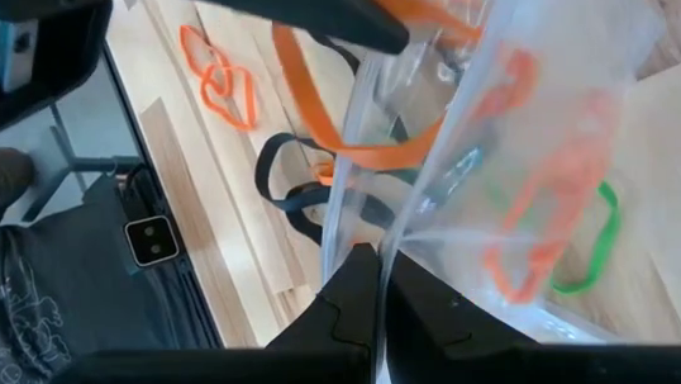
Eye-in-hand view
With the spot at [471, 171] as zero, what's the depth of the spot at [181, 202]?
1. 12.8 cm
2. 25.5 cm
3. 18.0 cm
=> 3.
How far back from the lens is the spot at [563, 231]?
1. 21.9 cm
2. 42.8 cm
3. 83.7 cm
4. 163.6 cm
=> 1.
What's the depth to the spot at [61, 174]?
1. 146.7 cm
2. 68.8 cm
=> 2.
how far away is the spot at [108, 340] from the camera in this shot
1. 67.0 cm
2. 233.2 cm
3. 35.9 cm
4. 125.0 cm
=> 1.
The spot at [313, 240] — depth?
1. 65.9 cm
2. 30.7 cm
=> 2.
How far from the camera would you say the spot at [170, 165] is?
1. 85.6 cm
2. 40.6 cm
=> 2.
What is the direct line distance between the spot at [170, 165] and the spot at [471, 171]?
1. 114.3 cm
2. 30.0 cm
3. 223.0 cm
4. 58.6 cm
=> 2.
